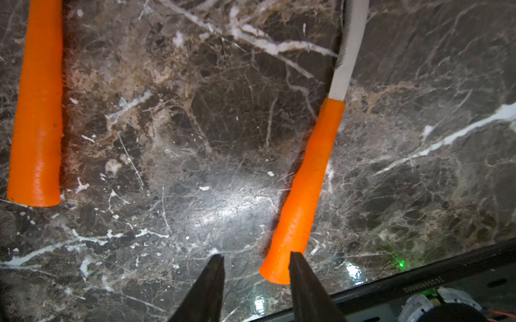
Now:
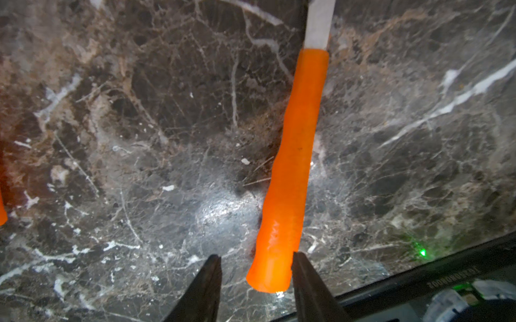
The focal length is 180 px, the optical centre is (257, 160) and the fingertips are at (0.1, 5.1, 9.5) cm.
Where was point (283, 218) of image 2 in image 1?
[298, 222]
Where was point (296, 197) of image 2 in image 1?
[309, 208]
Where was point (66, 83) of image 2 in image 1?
[138, 96]
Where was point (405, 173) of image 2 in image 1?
[392, 197]
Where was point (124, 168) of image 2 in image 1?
[170, 167]
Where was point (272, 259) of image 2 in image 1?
[285, 255]
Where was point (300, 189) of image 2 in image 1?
[312, 201]
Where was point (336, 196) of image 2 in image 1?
[338, 209]
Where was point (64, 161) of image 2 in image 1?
[120, 156]
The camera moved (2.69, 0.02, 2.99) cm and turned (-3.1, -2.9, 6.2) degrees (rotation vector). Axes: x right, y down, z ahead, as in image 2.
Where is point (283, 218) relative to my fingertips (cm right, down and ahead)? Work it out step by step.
Match in image 1: (298, 222)
Lens distortion: small
With the camera's turn undone = (298, 222) rotated by (3.1, 2.9, -6.2) degrees = (313, 207)
Disparity in x = 313 − 283 = 30 px
Pixels from centre = 313 − 257 = 56 px
Depth = (focal length × move right − pixels from centre × move ahead) ÷ disparity = (180 × 2.69 − 56 × 2.99) ÷ 30 = (484.2 − 167.44) ÷ 30 = 316.76 ÷ 30 = 10.6 cm
Right of the camera ≈ 1.5 cm
Down from the camera ≈ 3.2 cm
From the fingertips = (right, down, depth) − fingertips = (1.5, 3.2, 10.6) − (0.1, 5.1, 9.5) = (1.4, -1.9, 1.1) cm
If I closed now, would that point be between the fingertips? no
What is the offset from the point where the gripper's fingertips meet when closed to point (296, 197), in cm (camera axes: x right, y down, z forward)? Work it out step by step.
Match in image 1: (309, 208)
Lens distortion: small
With the camera's turn undone = (309, 208) rotated by (3.1, 2.9, -6.2) degrees = (323, 192)
Disparity in x = 323 − 296 = 27 px
Pixels from centre = 323 − 257 = 66 px
Depth = (focal length × move right − pixels from centre × move ahead) ÷ disparity = (180 × 2.69 − 66 × 2.99) ÷ 27 = (484.2 − 197.34) ÷ 27 = 286.86 ÷ 27 = 10.6 cm
Right of the camera = (x − centre x) × depth ÷ focal length = (296 − 257) × 10.6 ÷ 180 = 2.3 cm
Down from the camera = (y − centre y) × depth ÷ focal length = (197 − 160) × 10.6 ÷ 180 = 2.2 cm
From the fingertips = (right, down, depth) − fingertips = (2.3, 2.2, 10.6) − (0.1, 5.1, 9.5) = (2.2, -2.9, 1.1) cm
If I closed now, would that point be between the fingertips? no
